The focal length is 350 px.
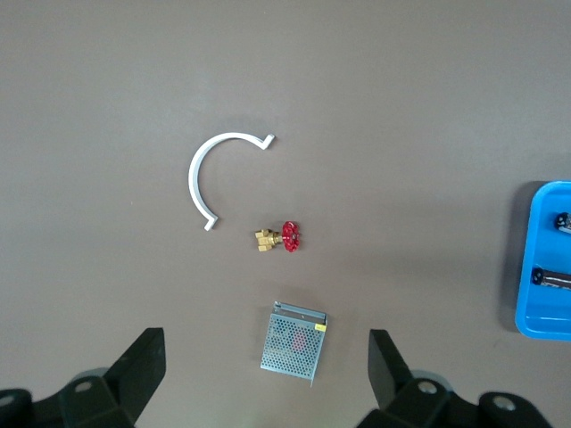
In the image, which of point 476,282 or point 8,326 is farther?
point 8,326

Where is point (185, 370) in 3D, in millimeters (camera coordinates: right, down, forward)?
(-205, 304, 683)

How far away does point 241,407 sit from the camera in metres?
0.685

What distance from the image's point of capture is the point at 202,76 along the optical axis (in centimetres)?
58.5

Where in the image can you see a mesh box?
(294, 343)

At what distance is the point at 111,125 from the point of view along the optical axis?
0.615 m

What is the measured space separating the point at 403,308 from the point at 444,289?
0.078m

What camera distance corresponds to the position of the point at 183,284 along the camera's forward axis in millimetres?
653

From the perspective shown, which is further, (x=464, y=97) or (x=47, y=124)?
(x=47, y=124)

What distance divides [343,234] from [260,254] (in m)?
0.155

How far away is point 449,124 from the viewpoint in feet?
1.836

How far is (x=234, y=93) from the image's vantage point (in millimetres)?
585

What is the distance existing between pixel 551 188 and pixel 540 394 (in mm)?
378

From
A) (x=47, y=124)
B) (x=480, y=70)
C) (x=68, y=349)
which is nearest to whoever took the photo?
(x=480, y=70)

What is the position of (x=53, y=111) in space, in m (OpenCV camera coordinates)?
(-0.424, -0.192, 0.620)

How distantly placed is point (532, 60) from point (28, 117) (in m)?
0.860

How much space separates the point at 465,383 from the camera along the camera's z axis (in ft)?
2.068

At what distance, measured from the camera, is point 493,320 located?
23.88 inches
